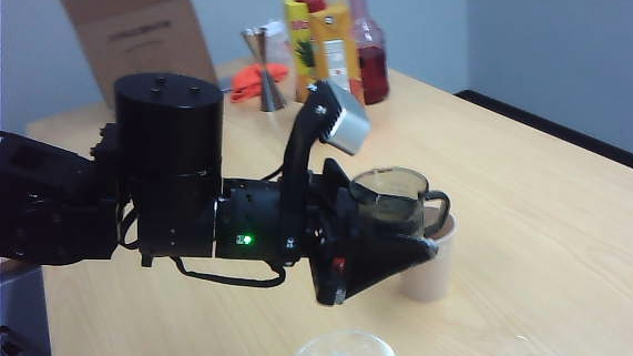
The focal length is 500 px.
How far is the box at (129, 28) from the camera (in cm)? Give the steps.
Physical span ≈ 21.9 cm
Edges: (80, 44), (194, 8)
Span in the image = √((194 - 80)² + (44 - 8)²) = 120 px
Depth = focal length · physical span / span in the image = 500 · 21.9 / 120 = 91.2 cm
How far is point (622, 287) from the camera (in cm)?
56.1
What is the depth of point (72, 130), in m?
1.154
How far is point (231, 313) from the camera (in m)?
0.614
